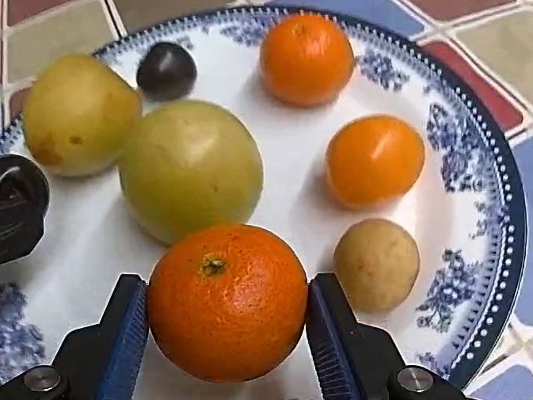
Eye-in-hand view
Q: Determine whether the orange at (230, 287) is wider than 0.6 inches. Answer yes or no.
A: Yes.
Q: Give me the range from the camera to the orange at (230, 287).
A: 4.1 inches.
